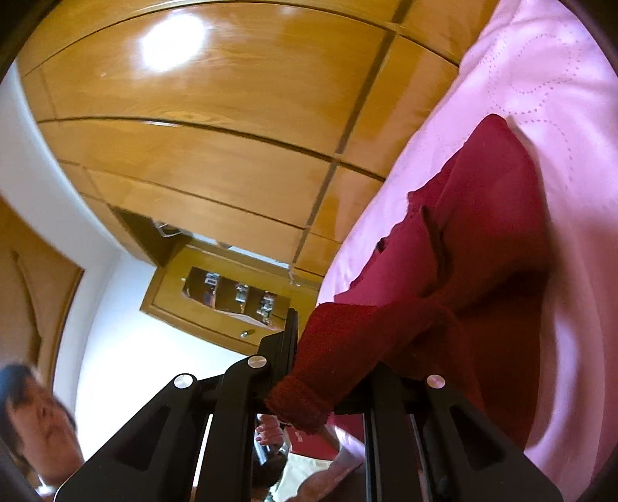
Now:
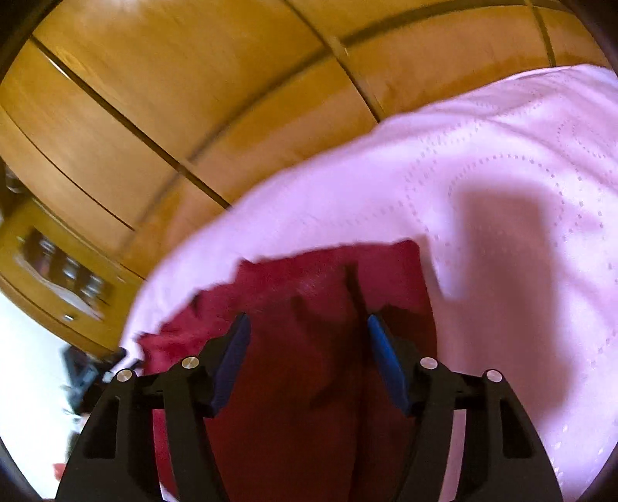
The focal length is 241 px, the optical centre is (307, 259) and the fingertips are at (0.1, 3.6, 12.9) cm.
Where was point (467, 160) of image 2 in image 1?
[512, 59]
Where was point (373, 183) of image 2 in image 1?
[472, 105]
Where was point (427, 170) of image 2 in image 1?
[496, 79]
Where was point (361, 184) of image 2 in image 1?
[466, 109]
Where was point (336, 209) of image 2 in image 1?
[460, 133]
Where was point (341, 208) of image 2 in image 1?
[462, 131]
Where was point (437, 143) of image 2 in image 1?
[492, 59]
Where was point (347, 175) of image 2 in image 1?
[456, 109]
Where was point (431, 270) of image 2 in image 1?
[520, 132]
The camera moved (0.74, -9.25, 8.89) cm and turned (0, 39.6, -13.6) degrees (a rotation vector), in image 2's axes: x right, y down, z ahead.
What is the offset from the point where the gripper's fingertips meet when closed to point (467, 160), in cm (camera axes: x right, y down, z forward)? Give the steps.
Match in image 1: (512, 59)
Lens distortion: too large to triangulate
Estimated depth: about 16.6 cm
Right of the camera: about 14.3 cm
Down from the camera: about -8.8 cm
Offset = (right, down, depth) - fingertips = (14.3, -8.8, 16.6) - (0.1, 3.6, 12.9) = (14.2, -12.4, 3.7) cm
Between the fingers? no
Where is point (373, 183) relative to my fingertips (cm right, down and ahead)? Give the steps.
Match in image 1: (472, 105)
Lens distortion: too large to triangulate
Estimated depth: about 23.3 cm
Right of the camera: about 6.8 cm
Down from the camera: about -7.9 cm
Offset = (right, down, depth) - fingertips = (6.8, -7.9, 23.3) - (0.1, 3.6, 12.9) = (6.7, -11.5, 10.4) cm
Between the fingers? no
